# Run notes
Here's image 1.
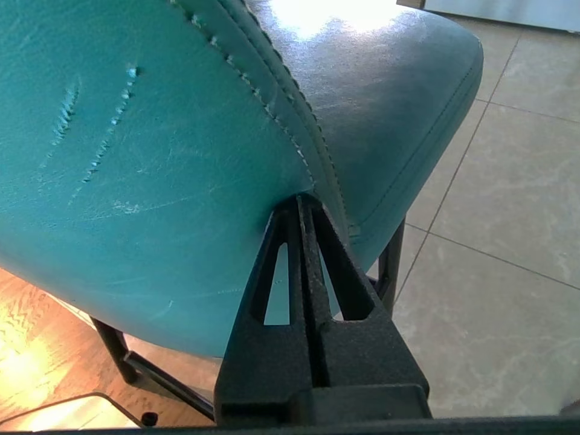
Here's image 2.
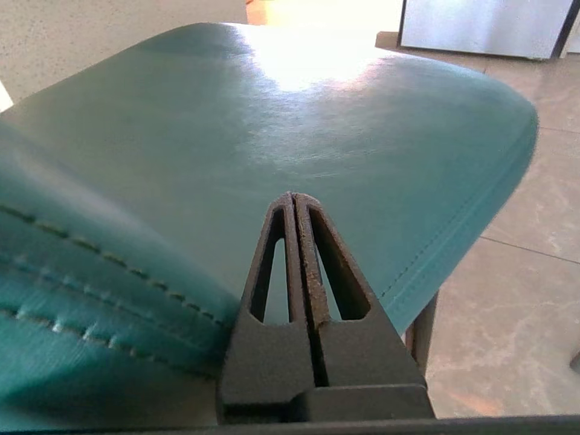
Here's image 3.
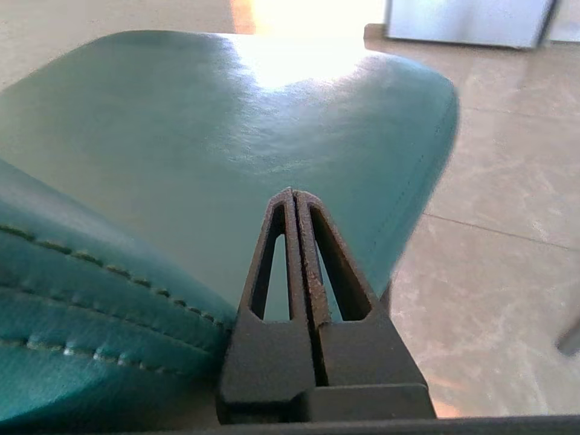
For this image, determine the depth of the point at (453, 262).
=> 929 mm
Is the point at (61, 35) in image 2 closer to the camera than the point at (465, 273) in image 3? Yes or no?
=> Yes
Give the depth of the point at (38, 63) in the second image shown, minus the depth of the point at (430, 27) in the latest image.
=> -1362 mm
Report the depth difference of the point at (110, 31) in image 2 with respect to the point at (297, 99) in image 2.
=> 259 mm
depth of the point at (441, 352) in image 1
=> 787 mm
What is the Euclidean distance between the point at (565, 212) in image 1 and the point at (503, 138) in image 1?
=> 294 mm
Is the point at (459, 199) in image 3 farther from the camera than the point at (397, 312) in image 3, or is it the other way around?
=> The point at (459, 199) in image 3
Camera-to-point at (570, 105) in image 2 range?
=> 1392 mm
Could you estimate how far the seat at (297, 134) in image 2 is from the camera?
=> 257 mm
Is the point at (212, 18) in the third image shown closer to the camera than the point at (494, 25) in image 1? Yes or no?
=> Yes
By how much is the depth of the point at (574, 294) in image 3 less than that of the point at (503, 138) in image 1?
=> 349 mm
